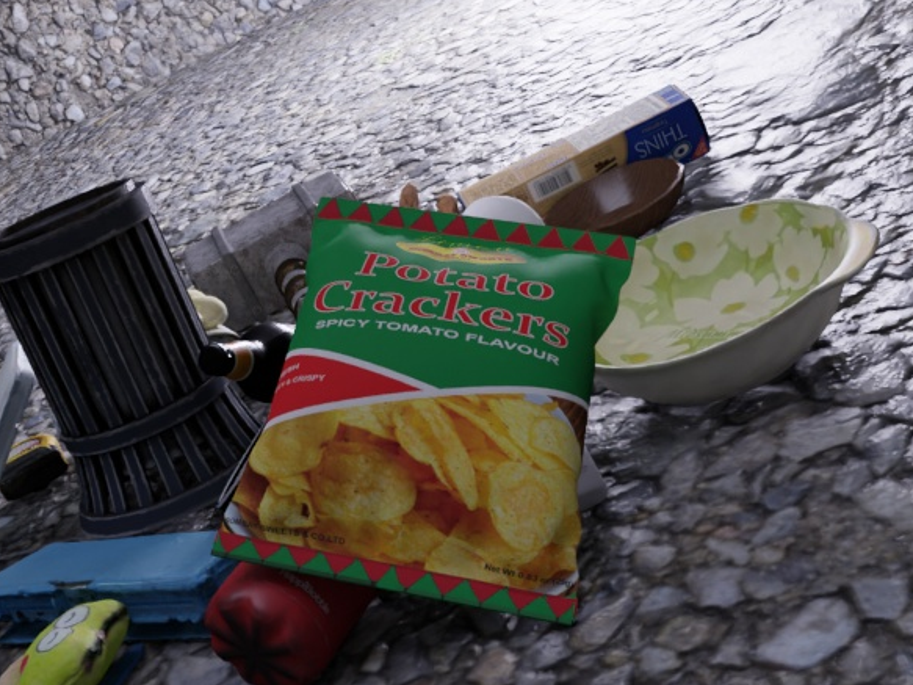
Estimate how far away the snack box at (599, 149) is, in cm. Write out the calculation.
Opposite edges: (466, 204), (696, 105)
True span ~ 21.2 cm
Span in pixels = sqrt((696 - 466)**2 + (204 - 105)**2) = 250 px
Focal length ~ 1440 px
Depth = focal length * true span / span in pixels = 1440 * 21.2 / 250 = 122.1 cm
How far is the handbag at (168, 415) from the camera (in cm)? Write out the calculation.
Opposite edges: (215, 295), (80, 454)
True span ~ 17.7 cm
Span in pixels = sqrt((215 - 80)**2 + (454 - 295)**2) = 209 px
Depth = focal length * true span / span in pixels = 1440 * 17.7 / 209 = 122.0 cm
